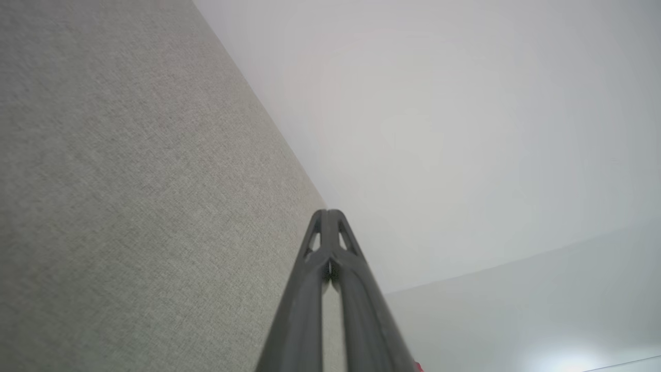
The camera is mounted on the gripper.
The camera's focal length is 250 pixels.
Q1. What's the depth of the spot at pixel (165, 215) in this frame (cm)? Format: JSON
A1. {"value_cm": 17.6}

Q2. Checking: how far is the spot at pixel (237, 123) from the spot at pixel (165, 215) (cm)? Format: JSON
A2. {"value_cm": 15.2}

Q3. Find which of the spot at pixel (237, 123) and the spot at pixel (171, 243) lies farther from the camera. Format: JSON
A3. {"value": "spot at pixel (237, 123)"}

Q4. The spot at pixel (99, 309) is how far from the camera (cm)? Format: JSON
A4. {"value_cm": 12.8}

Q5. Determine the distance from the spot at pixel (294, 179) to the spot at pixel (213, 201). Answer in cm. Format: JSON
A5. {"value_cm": 15.0}

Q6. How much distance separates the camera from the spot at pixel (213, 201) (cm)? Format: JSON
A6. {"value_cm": 21.4}

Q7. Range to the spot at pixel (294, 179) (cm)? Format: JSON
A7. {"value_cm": 35.3}

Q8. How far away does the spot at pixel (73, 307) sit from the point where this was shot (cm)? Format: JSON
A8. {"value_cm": 12.0}

